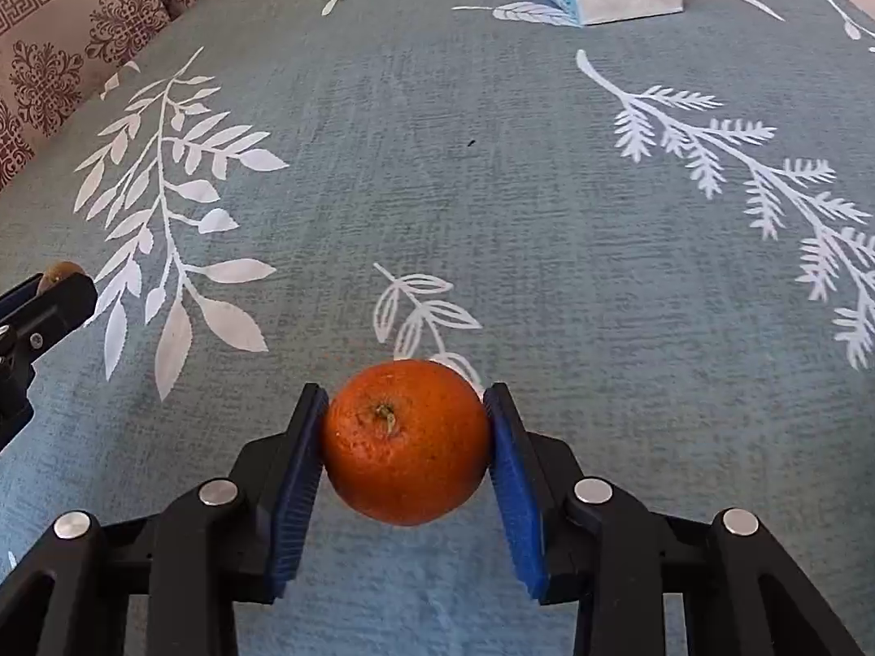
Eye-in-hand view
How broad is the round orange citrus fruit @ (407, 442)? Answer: About 3.7cm
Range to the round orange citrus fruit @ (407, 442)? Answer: About 9.7cm
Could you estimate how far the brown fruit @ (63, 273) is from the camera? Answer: About 16.6cm
